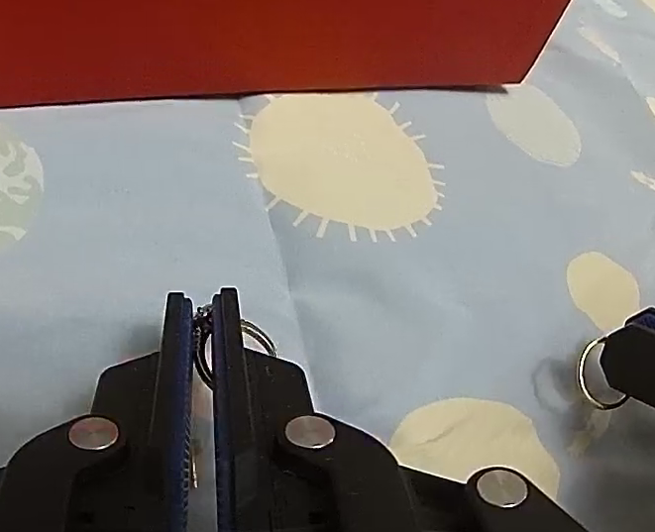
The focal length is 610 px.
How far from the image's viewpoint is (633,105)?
269mm

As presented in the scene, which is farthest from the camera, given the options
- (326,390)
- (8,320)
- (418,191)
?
(418,191)

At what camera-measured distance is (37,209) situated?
0.486 feet

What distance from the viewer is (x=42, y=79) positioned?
15.6 centimetres

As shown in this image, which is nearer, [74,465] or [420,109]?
[74,465]

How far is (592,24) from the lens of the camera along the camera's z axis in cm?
31.7

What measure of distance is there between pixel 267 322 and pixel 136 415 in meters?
0.068

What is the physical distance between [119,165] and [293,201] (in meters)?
0.051

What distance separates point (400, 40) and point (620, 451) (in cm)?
15.1

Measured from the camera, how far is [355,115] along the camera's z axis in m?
0.207

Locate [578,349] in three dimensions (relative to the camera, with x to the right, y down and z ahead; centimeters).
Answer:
(8.1, 2.9, 18.5)

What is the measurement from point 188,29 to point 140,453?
0.402 feet

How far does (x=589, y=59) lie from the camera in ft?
0.911

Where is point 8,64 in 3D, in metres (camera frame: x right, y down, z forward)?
(-0.088, -0.054, 0.147)

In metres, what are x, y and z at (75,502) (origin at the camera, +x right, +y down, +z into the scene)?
(-0.030, 0.032, 0.070)

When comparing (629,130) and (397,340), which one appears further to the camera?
(629,130)

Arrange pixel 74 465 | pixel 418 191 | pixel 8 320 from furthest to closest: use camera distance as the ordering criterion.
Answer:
pixel 418 191 → pixel 8 320 → pixel 74 465

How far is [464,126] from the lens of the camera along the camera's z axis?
22.4 cm

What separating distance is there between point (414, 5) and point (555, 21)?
0.226 ft

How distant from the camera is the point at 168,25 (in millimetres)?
156

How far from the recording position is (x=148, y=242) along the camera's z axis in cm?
15.5

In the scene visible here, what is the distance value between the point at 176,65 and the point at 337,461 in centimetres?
13.1

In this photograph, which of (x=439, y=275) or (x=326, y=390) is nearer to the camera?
(x=326, y=390)
